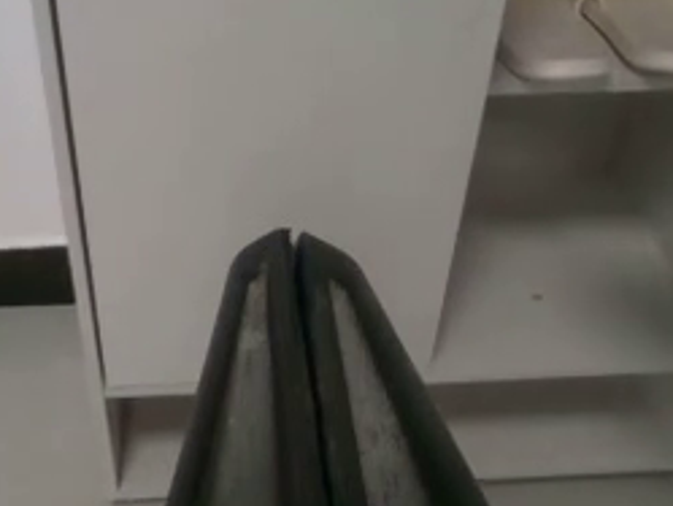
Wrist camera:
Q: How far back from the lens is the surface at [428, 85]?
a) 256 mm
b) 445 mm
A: b)
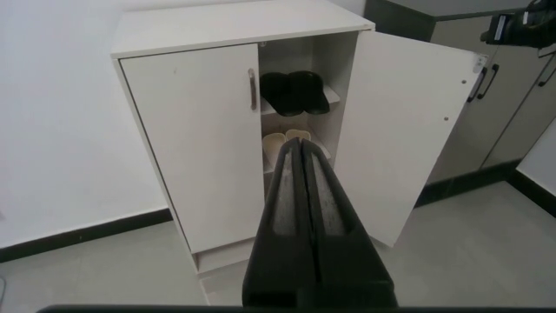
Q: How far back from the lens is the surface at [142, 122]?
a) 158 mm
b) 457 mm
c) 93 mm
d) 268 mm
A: b)
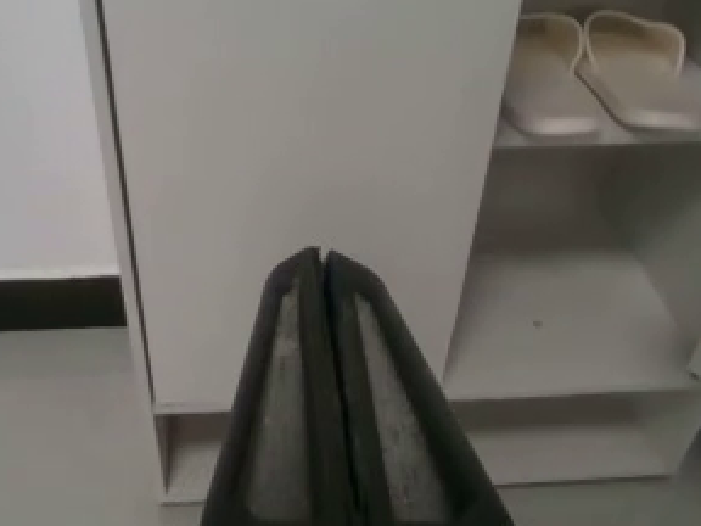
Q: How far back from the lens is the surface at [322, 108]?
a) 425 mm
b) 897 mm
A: a)
